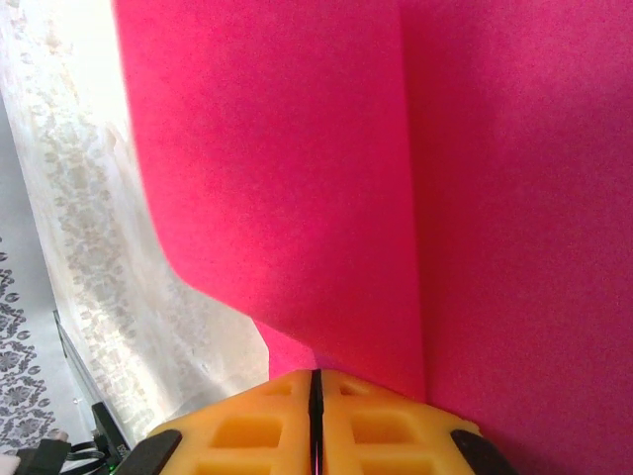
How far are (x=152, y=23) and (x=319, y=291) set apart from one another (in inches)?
3.59

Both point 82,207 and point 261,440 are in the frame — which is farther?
point 82,207

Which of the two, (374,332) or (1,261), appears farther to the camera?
(1,261)

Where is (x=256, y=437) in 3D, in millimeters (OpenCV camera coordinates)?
(-11, 36, 70)

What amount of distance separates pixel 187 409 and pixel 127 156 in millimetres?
121

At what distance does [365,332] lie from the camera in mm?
80

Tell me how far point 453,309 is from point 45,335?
25.80 inches

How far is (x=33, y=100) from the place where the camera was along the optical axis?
295mm

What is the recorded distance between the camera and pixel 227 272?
0.374 ft

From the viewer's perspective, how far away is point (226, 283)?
0.117 metres

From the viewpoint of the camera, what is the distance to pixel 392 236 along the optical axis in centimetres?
6.9

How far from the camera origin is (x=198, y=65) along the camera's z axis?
9.7cm

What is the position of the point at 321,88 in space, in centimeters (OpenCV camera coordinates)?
(0.1, -2.8, 7.1)

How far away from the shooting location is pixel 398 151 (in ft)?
0.210

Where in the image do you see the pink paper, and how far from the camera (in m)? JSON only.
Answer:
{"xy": [297, 178], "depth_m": 0.082}

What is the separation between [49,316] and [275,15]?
0.625 meters

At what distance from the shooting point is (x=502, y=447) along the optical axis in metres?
0.065

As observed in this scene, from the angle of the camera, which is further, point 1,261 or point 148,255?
point 1,261
